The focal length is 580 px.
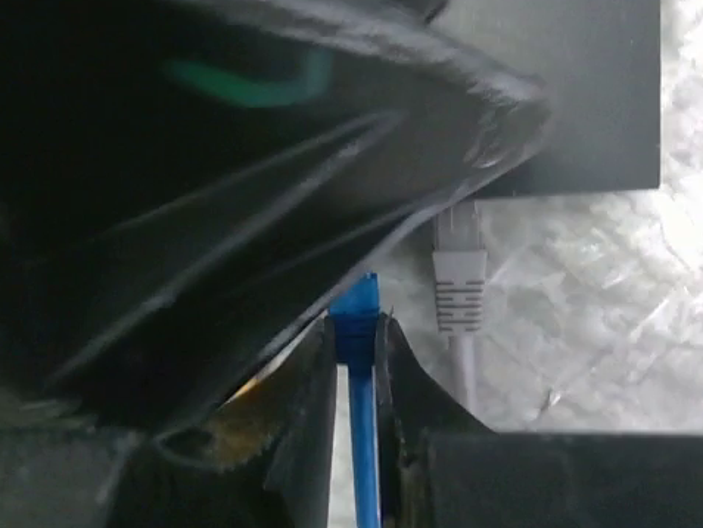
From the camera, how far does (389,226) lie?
0.090m

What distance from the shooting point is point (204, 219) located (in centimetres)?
6.6

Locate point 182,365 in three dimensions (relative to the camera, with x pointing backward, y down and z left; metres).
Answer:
(-0.075, 0.013, 0.021)

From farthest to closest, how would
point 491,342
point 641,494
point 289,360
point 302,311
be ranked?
1. point 491,342
2. point 289,360
3. point 302,311
4. point 641,494

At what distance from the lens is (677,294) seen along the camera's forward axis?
0.149 meters

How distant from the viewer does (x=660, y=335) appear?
0.152 metres

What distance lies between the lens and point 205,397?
3.13 inches

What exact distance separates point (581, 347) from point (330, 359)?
0.241ft

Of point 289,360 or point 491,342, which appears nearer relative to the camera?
point 289,360

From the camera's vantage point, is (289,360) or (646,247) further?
(646,247)

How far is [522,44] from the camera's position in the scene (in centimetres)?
12.8

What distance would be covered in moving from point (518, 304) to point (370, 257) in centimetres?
7.8

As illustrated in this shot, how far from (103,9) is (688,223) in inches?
5.81

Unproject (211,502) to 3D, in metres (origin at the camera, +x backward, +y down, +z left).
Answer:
(-0.049, 0.020, 0.012)

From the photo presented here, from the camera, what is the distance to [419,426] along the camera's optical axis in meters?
0.079

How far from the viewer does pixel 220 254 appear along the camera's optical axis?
0.067 meters

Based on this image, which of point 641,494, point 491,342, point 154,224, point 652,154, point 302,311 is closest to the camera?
point 641,494

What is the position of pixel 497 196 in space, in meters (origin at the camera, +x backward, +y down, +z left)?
(-0.144, -0.017, -0.037)

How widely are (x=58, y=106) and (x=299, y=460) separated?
0.057m

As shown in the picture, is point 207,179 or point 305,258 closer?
point 207,179

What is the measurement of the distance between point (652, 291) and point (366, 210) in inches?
4.01

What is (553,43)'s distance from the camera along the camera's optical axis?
127 millimetres
